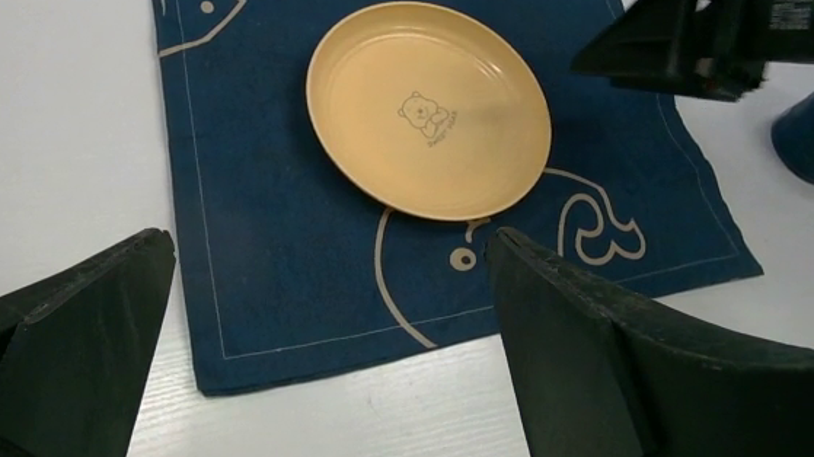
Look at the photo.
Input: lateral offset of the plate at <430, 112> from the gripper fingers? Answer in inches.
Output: 2.8 to the right
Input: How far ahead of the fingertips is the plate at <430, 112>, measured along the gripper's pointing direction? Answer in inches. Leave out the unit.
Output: 9.8
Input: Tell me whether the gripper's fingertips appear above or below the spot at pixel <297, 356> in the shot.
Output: above
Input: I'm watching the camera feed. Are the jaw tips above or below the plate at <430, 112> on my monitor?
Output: below
